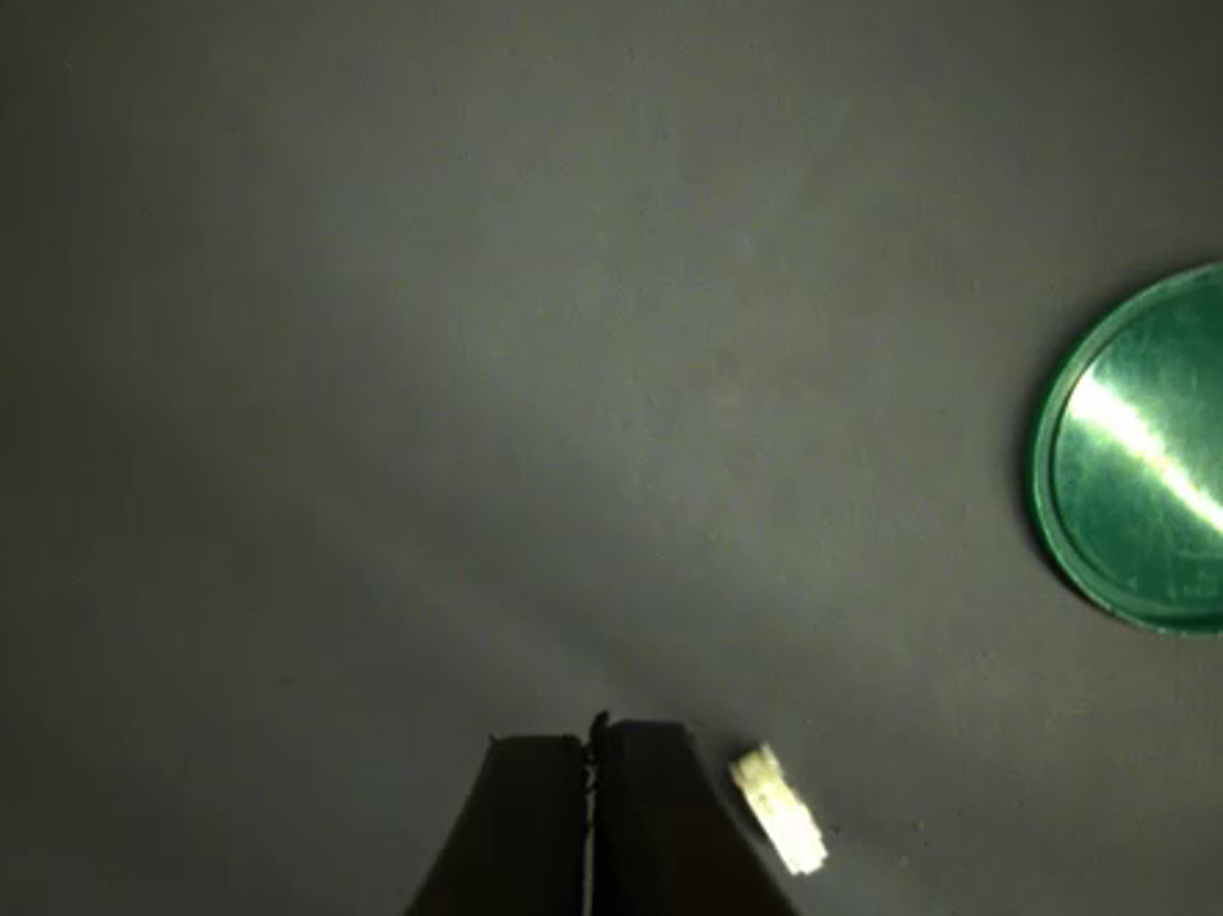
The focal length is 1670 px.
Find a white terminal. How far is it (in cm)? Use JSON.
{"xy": [776, 803], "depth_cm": 32.8}
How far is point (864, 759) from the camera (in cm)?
34.8
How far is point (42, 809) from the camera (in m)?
0.345
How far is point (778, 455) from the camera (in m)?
0.340
